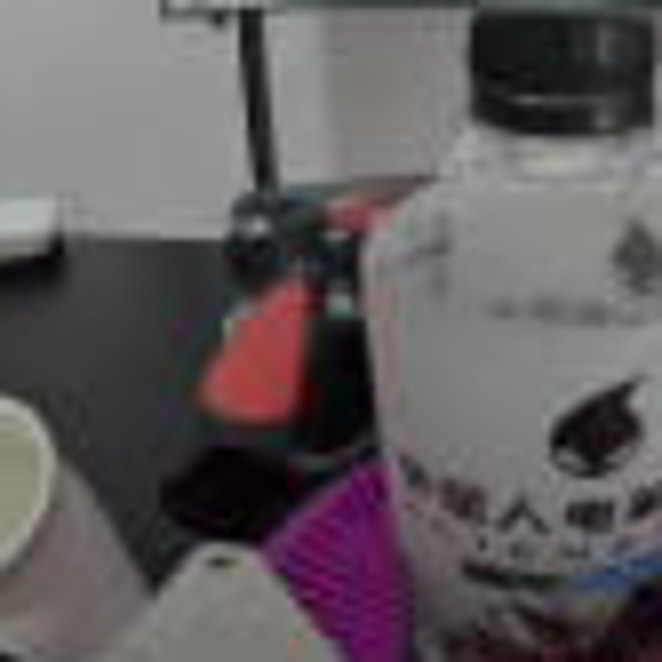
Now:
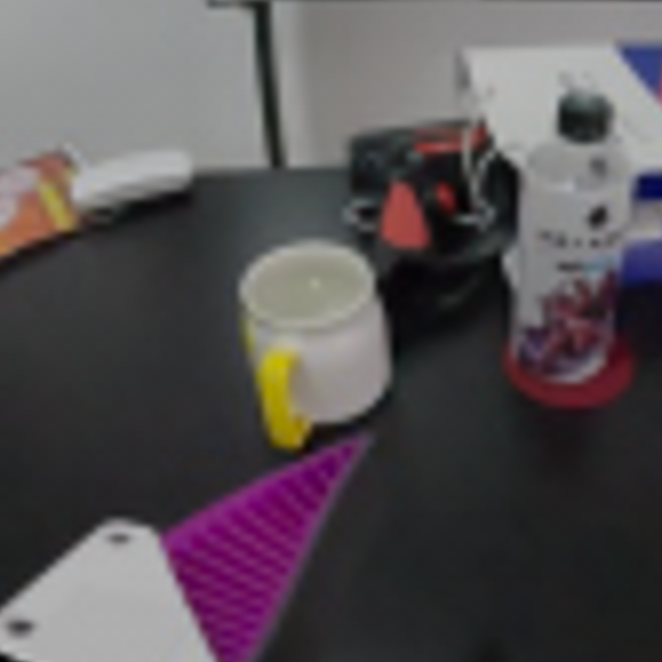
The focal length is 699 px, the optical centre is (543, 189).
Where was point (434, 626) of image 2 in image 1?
out of view
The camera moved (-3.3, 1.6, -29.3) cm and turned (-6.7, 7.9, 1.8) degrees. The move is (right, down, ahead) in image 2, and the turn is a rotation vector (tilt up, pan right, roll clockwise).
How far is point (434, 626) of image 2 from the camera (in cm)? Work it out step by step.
Match in image 1: out of view, so can't triangulate
Depth ≈ 29.5 cm
